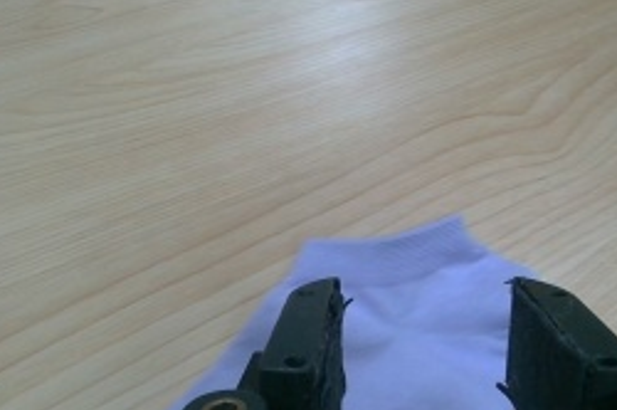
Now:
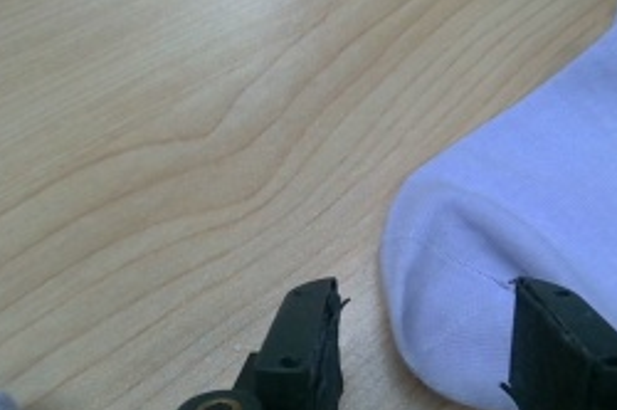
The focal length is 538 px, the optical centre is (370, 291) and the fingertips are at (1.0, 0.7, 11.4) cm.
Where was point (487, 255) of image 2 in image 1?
out of view
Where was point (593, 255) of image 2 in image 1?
out of view
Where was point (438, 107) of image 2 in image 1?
out of view
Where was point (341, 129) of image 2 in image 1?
[604, 122]
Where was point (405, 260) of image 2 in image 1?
out of view
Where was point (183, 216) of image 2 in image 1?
[516, 155]
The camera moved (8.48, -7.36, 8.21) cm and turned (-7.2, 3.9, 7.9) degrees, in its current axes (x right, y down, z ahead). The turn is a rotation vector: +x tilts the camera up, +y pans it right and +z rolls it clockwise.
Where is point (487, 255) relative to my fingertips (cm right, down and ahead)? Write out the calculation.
Match in image 1: out of view, so can't triangulate
Depth by eye ~ 12.2 cm
Right of the camera = (x - centre x) * depth / focal length = (487 - 370) * 12.2 / 538 = 2.7 cm
Down from the camera = (y - centre y) * depth / focal length = (255 - 291) * 12.2 / 538 = -0.8 cm
Offset = (right, down, depth) - fingertips = (2.7, -0.8, 12.2) - (1.0, 0.7, 11.4) = (1.7, -1.5, 0.8) cm
Between the fingers? maybe
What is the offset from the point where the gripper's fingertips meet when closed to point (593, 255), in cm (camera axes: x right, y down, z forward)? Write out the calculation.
Match in image 1: out of view, so can't triangulate
Depth by eye ~ 13.9 cm
Right of the camera = (x - centre x) * depth / focal length = (593 - 370) * 13.9 / 538 = 5.8 cm
Down from the camera = (y - centre y) * depth / focal length = (255 - 291) * 13.9 / 538 = -0.9 cm
Offset = (right, down, depth) - fingertips = (5.8, -0.9, 13.9) - (1.0, 0.7, 11.4) = (4.8, -1.6, 2.5) cm
Between the fingers? no
